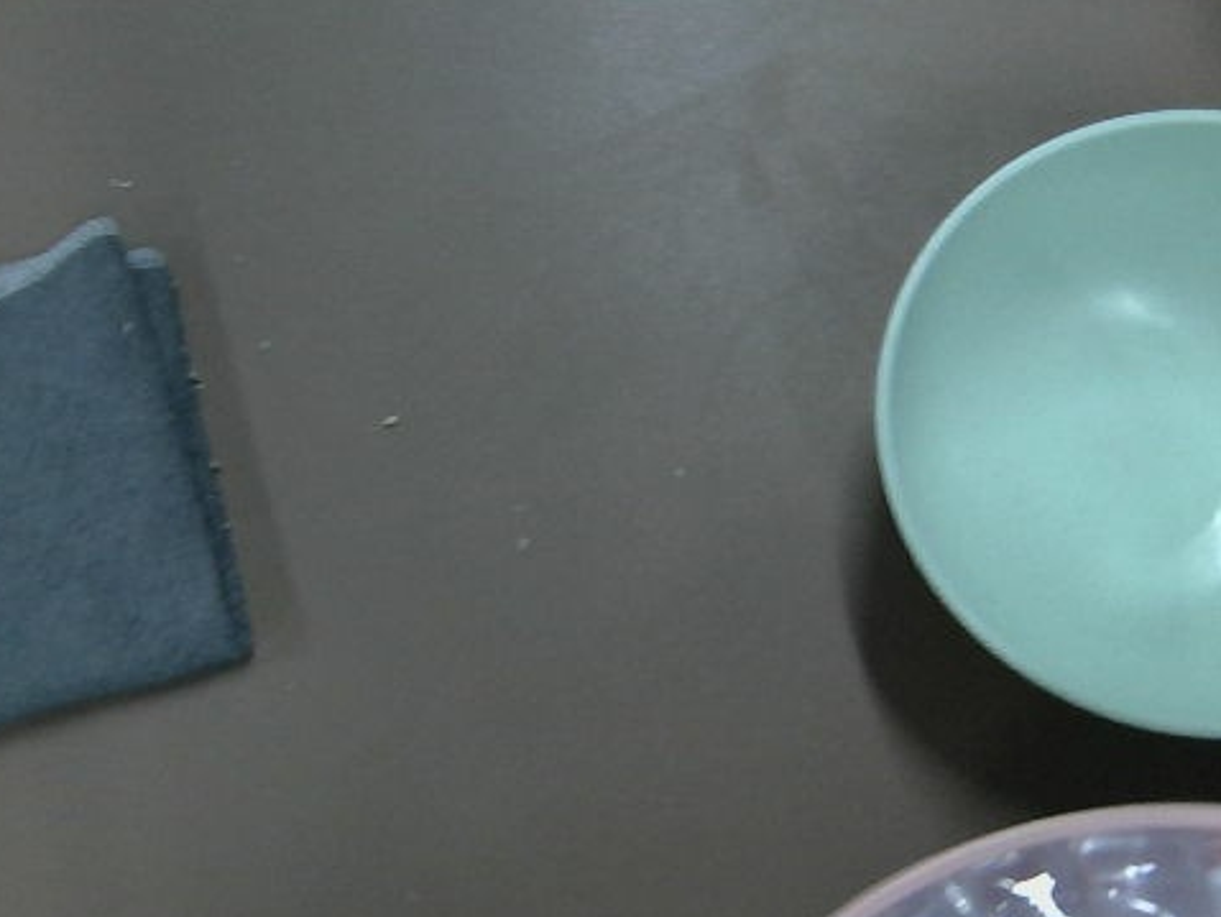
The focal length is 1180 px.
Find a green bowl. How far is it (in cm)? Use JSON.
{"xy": [1135, 371], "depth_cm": 30.1}
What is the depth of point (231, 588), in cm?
31.8
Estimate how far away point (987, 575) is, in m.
0.284
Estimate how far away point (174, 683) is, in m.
0.320
